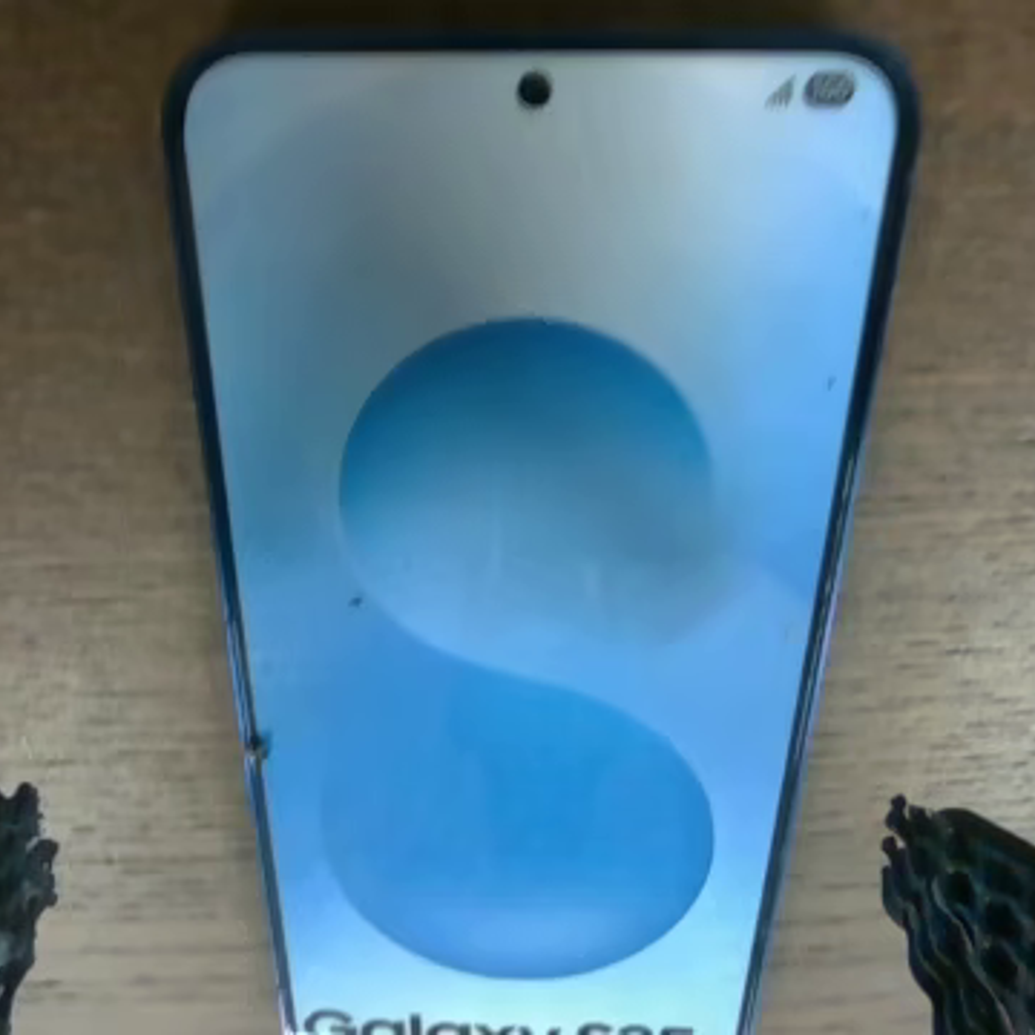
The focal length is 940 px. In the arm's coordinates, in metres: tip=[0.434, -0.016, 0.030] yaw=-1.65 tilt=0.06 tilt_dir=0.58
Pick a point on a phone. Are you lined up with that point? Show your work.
Phone: pixel (539, 242)
Spot straight below the gripper: (489, 687)
Offset right in the picture ~ 0.005 m
Offset up in the picture ~ 0.057 m
Picture right, in the arm's axes = (cos(yaw), sin(yaw)) = (cos(-1.65), sin(-1.65)) = (-0.079, -0.997)
Picture up, in the arm's axes = (-sin(yaw), cos(yaw)) = (0.997, -0.079)
Move = offset right * picture right + offset up * picture up = 0.005 * (-0.079, -0.997) + 0.057 * (0.997, -0.079) = (0.056, -0.009) m
New position = tip + move = (0.434, -0.016) + (0.056, -0.009) = (0.490, -0.025) m
Distance to move = sqrt(0.056**2 + (-0.009)**2) = 0.057 m
Lined up (within 0.02 m)? 0.057 >= 0.02, so no
